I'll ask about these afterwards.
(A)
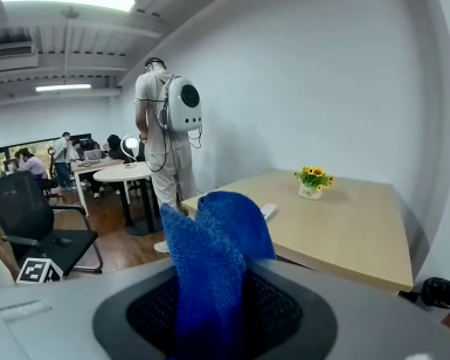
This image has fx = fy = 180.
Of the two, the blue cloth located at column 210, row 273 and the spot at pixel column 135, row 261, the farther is the spot at pixel column 135, row 261.
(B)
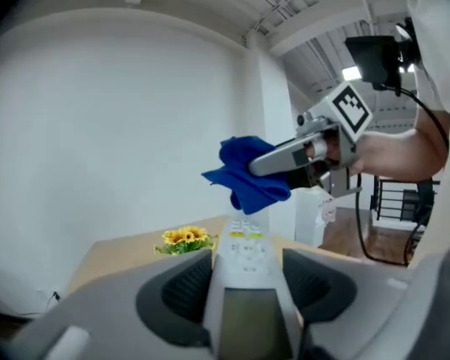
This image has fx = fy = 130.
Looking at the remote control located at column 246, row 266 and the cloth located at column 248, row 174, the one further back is the cloth.
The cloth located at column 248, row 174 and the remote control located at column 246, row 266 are eleven centimetres apart.
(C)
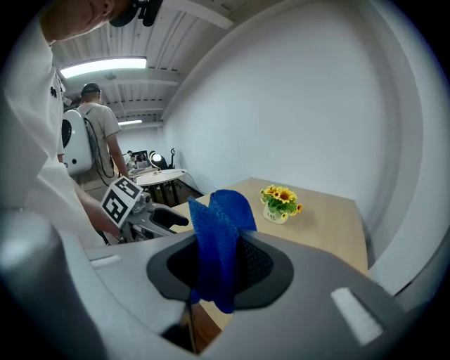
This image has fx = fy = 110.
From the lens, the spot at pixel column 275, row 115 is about eighty centimetres away.
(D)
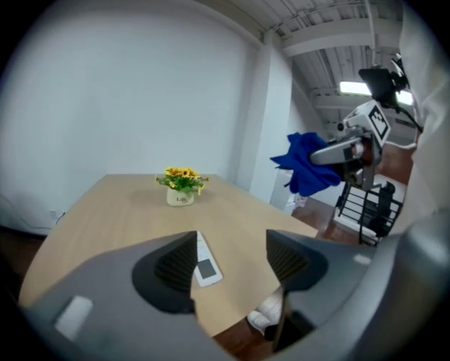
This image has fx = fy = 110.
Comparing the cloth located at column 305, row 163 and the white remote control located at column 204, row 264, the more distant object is the white remote control.
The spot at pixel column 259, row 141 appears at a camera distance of one hundred three centimetres.
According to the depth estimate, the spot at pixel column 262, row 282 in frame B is eight centimetres from the camera.
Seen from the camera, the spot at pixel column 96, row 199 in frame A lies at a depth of two hundred eighty-six centimetres.
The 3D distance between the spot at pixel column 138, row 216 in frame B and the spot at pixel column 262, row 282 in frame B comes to ninety-one centimetres.
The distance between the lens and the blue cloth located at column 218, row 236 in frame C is eight centimetres.
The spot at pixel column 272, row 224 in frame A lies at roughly sixty-six centimetres from the camera.
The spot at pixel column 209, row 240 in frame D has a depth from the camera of thirty-one centimetres.
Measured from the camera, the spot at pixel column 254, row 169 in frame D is one hundred ten centimetres away.
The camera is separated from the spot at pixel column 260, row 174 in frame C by one hundred ten centimetres.
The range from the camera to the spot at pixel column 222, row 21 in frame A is one hundred forty-nine centimetres.
